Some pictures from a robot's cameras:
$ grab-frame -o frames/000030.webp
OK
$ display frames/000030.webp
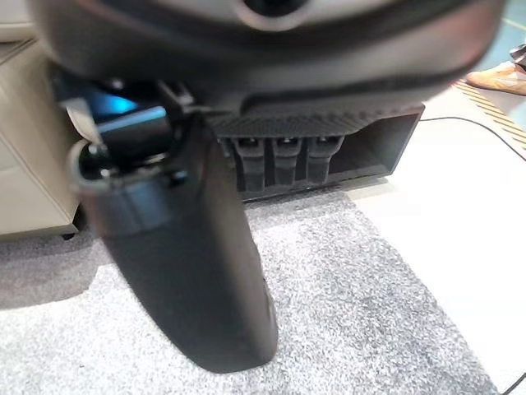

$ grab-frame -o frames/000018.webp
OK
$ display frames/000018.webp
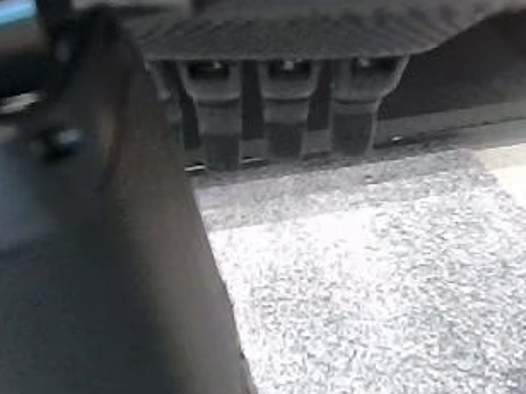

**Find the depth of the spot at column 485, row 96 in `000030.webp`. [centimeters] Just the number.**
103.9

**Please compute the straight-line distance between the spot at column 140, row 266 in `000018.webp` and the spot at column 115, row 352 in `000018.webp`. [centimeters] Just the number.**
1.2

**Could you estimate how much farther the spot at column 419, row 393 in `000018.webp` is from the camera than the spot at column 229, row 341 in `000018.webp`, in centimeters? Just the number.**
34.2

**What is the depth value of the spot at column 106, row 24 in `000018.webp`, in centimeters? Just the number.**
6.5

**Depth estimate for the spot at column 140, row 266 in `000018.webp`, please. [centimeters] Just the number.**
6.7

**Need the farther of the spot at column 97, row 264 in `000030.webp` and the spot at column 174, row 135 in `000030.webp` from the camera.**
spot at column 97, row 264 in `000030.webp`

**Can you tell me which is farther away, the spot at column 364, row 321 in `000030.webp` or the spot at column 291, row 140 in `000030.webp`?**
spot at column 364, row 321 in `000030.webp`

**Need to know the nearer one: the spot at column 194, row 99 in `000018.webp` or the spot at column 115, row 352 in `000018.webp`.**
spot at column 115, row 352 in `000018.webp`

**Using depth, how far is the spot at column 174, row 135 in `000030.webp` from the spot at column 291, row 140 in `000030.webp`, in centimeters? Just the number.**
5.9

